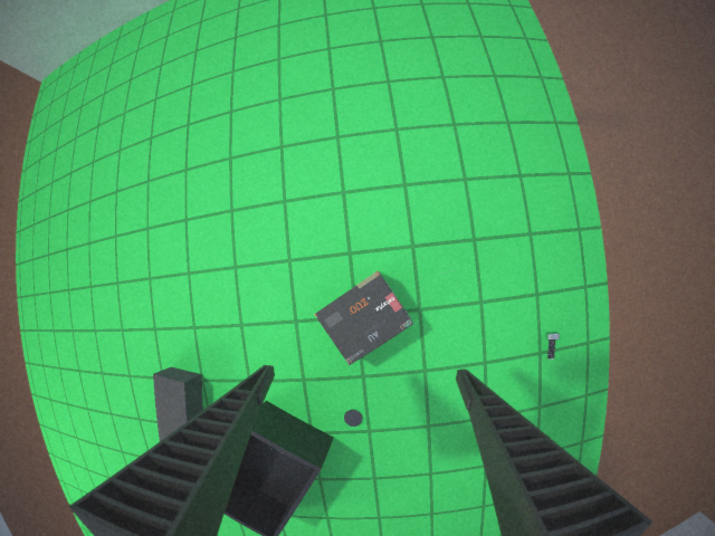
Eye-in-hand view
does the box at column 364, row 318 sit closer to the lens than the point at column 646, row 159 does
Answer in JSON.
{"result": true}
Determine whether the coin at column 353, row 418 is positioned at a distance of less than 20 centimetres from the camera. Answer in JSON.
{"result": false}
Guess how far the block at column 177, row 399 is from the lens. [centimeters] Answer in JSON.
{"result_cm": 29.2}
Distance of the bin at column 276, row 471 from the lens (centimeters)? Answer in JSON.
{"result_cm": 31.2}
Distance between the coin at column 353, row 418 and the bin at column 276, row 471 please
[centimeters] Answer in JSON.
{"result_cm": 11.4}
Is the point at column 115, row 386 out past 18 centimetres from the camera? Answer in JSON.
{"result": true}
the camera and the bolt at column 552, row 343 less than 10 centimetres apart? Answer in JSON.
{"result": false}
